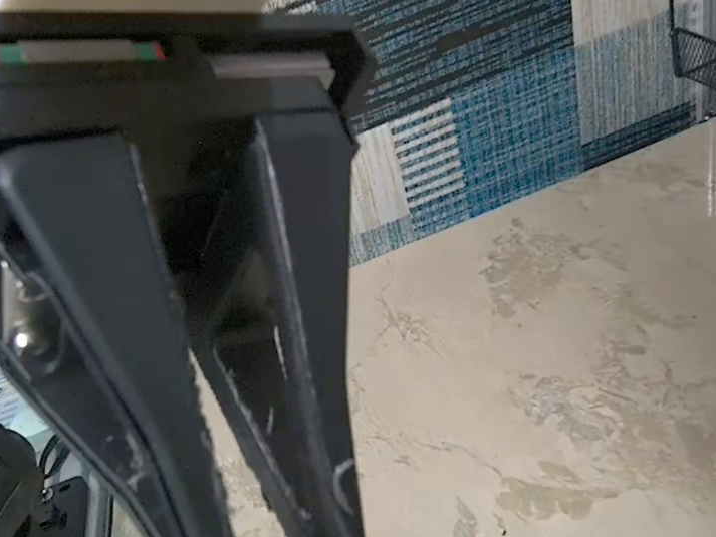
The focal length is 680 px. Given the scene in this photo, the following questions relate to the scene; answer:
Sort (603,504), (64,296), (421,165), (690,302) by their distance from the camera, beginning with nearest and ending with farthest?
1. (64,296)
2. (603,504)
3. (690,302)
4. (421,165)

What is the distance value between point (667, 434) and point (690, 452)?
0.057ft

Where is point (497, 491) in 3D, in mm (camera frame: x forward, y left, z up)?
(468, -91, -141)

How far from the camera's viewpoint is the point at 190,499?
10.1 cm

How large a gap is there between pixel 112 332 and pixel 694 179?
0.69m

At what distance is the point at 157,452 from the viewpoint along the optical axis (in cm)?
10.2

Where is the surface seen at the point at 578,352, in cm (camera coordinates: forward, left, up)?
(54.8, -16.8, -6.2)

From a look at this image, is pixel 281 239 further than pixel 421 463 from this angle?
No

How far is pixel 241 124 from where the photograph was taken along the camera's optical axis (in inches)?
4.94

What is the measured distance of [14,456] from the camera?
0.44 metres

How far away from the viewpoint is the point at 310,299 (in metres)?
0.12

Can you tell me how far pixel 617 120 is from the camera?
0.81 meters

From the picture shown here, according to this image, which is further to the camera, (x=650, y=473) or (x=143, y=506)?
(x=650, y=473)

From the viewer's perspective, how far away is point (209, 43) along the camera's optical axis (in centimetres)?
12.9

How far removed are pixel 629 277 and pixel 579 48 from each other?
27.3 cm

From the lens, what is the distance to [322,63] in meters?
0.15

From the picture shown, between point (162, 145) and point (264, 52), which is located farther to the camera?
point (264, 52)

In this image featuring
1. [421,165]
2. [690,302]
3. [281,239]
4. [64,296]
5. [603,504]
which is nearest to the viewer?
[64,296]

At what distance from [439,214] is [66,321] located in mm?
716

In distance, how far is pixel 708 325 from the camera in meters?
0.54

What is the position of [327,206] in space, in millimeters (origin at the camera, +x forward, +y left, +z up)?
(128, 6, 11)

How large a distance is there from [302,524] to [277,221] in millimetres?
51

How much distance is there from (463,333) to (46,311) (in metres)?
0.51
